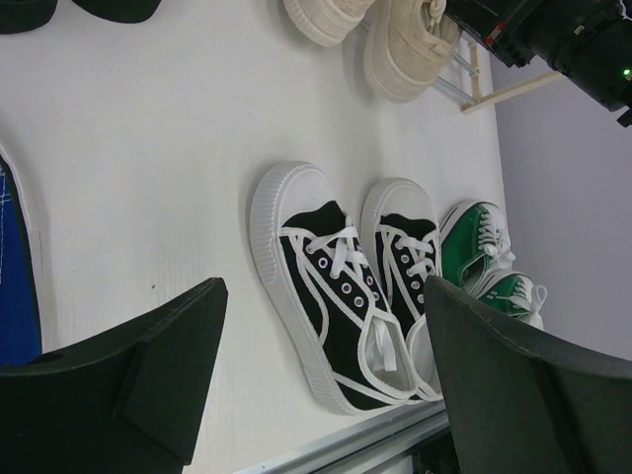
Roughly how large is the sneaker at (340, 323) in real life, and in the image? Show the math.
Physical span ≈ 23.1 cm
Edge pixels: (270, 170), (378, 407)
Span in the image = √((378 − 270)² + (407 − 170)²) = 260 px
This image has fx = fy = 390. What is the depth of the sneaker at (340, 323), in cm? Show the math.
Depth = focal length × physical span / span in the image = 390 × 23.1 / 260 = 34.6 cm
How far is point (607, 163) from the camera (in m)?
0.659
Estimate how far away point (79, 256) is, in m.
0.257
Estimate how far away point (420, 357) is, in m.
0.388
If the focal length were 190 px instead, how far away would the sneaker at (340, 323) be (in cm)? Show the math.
Depth = focal length × physical span / span in the image = 190 × 23.1 / 260 = 16.9 cm
